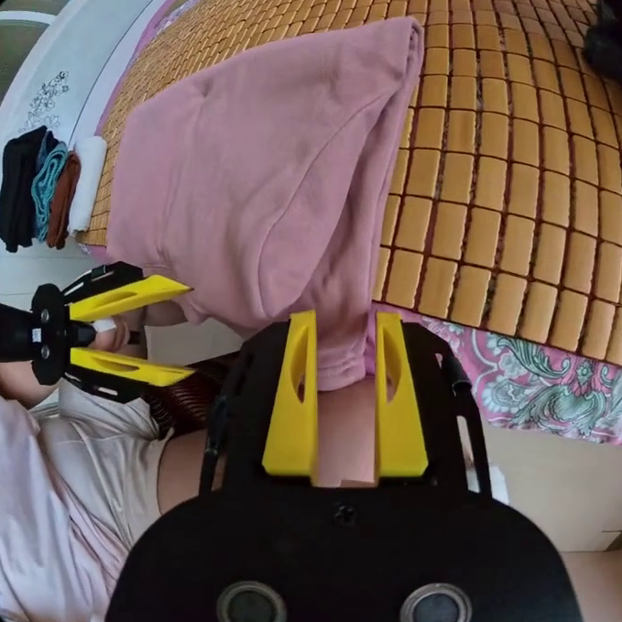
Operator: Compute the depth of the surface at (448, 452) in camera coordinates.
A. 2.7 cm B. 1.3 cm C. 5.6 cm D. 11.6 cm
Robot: C. 5.6 cm
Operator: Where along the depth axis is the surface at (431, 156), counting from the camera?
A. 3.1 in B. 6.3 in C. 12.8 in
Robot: B. 6.3 in
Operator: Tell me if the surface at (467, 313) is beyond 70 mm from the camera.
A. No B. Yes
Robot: B. Yes
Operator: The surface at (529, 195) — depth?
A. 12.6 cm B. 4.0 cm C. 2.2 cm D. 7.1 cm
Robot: A. 12.6 cm
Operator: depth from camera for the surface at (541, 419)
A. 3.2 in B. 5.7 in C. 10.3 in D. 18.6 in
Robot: B. 5.7 in
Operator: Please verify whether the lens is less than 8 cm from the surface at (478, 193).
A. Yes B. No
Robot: B. No
